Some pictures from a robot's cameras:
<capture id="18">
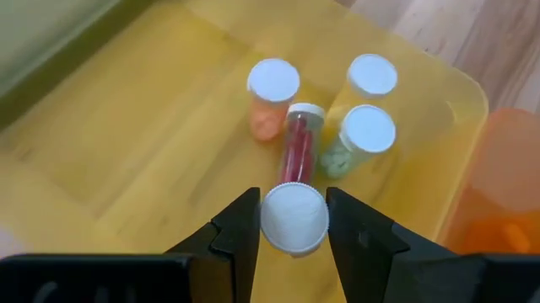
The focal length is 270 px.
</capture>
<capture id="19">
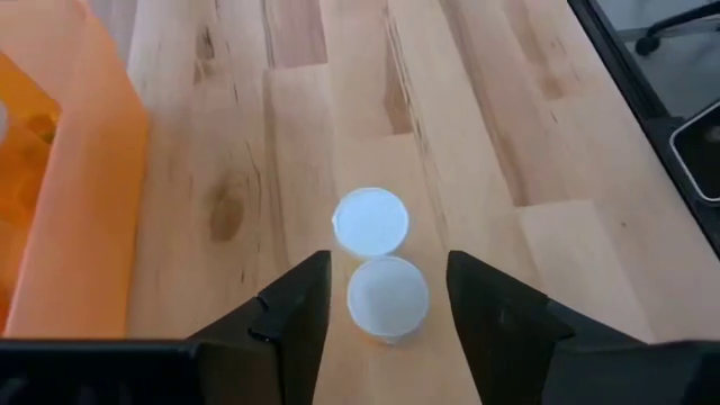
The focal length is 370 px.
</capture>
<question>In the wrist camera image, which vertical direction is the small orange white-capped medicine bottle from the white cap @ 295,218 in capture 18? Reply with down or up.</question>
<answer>Up.</answer>
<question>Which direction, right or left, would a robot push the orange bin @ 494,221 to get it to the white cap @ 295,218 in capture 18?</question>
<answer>Left.</answer>
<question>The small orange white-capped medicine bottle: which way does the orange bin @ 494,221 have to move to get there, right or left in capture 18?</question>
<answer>Left.</answer>
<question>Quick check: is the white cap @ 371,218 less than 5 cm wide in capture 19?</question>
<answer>Yes.</answer>
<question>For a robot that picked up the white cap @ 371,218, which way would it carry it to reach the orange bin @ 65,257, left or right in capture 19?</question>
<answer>Left.</answer>
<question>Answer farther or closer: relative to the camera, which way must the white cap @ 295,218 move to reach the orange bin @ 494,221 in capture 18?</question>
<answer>Farther.</answer>
